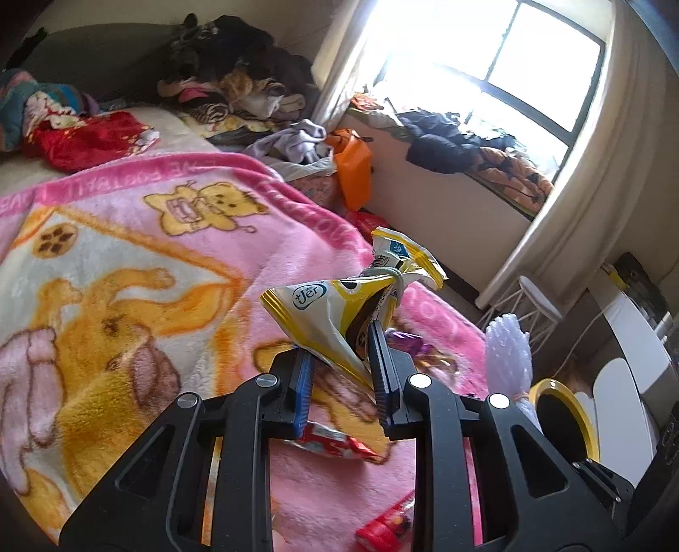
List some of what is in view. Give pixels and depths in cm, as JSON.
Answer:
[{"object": "pink blanket", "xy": [127, 263], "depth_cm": 24.1}]

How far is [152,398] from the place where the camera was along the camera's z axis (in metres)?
0.149

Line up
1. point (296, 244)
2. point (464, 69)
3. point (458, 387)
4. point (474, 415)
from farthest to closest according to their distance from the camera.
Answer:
point (464, 69)
point (296, 244)
point (458, 387)
point (474, 415)

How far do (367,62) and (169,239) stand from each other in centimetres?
181.7

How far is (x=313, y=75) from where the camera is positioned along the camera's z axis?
1.419 metres

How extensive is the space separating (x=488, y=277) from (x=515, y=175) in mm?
625

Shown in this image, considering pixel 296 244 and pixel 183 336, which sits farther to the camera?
pixel 296 244

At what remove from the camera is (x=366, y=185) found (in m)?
1.492

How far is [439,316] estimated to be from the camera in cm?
38.8

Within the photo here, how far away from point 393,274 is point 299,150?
1.300 m

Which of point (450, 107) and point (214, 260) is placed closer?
point (214, 260)

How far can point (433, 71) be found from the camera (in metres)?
1.687

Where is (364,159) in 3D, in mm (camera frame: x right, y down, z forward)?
(142, -626, 1382)

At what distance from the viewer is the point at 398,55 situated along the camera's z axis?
1769 millimetres

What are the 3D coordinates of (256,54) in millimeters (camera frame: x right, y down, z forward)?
(-462, -1212, 1036)

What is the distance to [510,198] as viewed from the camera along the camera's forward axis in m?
1.177

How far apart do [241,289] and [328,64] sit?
1.749 metres

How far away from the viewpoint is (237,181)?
504mm
